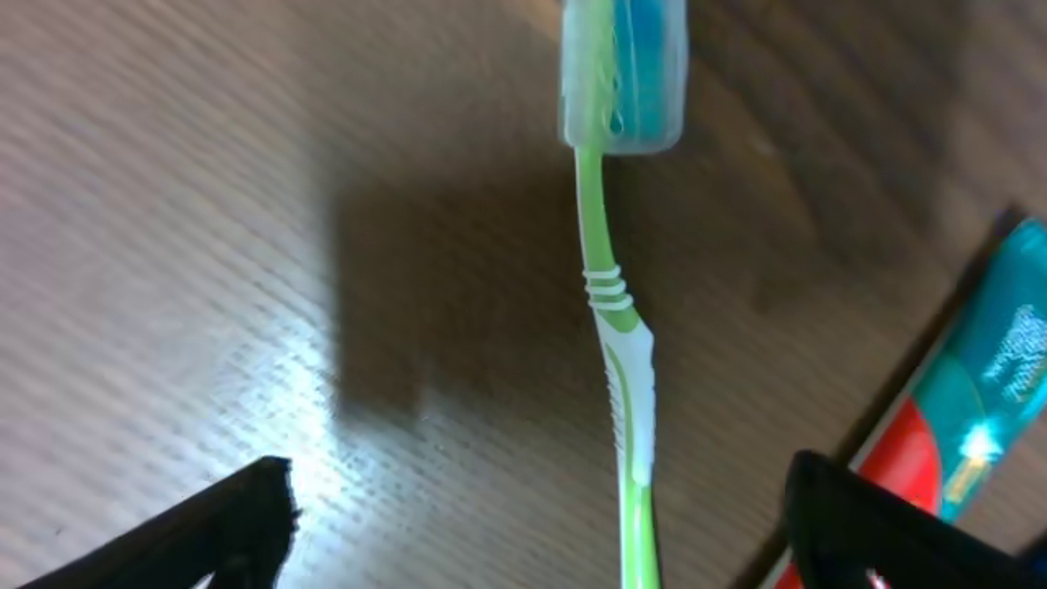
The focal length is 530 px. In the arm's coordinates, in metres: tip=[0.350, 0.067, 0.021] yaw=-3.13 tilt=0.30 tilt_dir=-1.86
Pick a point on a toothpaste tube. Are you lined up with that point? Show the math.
Toothpaste tube: pixel (966, 426)
Spot straight below the gripper: (510, 411)
Gap right in the image ≈ 0.103 m
Gap up in the image ≈ 0.001 m
Image right, in the arm's axes = (cos(yaw), sin(yaw)) = (cos(-3.13), sin(-3.13)) = (-1.000, -0.012)
Image up, in the arm's axes = (-sin(yaw), cos(yaw)) = (0.012, -1.000)
Move = gap right × image right + gap up × image up = 0.103 × (-1.000, -0.012) + 0.001 × (0.012, -1.000) = (-0.103, -0.002) m
Target = tip + move = (0.350, 0.067) + (-0.103, -0.002) = (0.247, 0.065) m
Distance to move = √((-0.103)² + (-0.002)²) = 0.103 m
Lined up (within 0.02 m)? 0.103 ≥ 0.02, so no
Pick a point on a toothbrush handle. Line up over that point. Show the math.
Toothbrush handle: pixel (622, 377)
Spot straight below the gripper: (510, 411)
Gap right in the image ≈ 0.024 m
Gap up in the image ≈ 0.012 m
Image right, in the arm's axes = (cos(yaw), sin(yaw)) = (cos(-3.13), sin(-3.13)) = (-1.000, -0.012)
Image up, in the arm's axes = (-sin(yaw), cos(yaw)) = (0.012, -1.000)
Move = gap right × image right + gap up × image up = 0.024 × (-1.000, -0.012) + 0.012 × (0.012, -1.000) = (-0.024, -0.012) m
Target = tip + move = (0.350, 0.067) + (-0.024, -0.012) = (0.326, 0.055) m
Distance to move = √((-0.024)² + (-0.012)²) = 0.027 m
Lined up already (within 0.02 m)? 0.027 ≥ 0.02, so no
